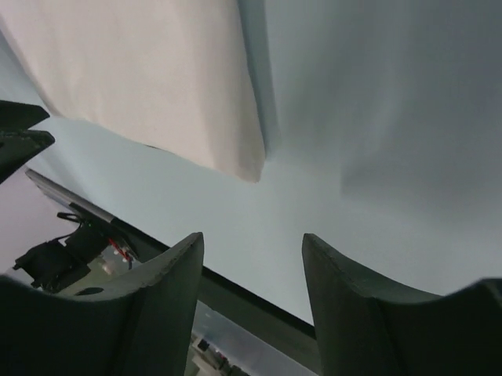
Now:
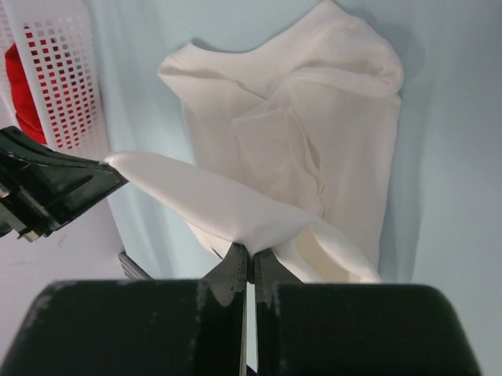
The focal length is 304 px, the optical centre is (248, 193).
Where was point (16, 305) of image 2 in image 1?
out of view
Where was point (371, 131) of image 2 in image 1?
out of view
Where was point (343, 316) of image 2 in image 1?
on the gripper
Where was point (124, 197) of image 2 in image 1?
out of view
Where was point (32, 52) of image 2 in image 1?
out of view
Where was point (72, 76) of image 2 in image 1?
out of view
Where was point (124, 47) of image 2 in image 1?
out of view
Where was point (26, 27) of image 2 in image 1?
out of view
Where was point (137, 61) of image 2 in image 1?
out of view
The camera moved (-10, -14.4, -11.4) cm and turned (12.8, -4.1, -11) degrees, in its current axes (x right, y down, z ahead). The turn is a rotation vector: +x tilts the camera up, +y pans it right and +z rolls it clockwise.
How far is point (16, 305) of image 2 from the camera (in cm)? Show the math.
Match in image 1: out of view, so can't triangulate
Estimated depth ~ 74.7 cm
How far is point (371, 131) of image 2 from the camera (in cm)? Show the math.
Match in image 1: out of view, so can't triangulate
Estimated depth ~ 21.8 cm
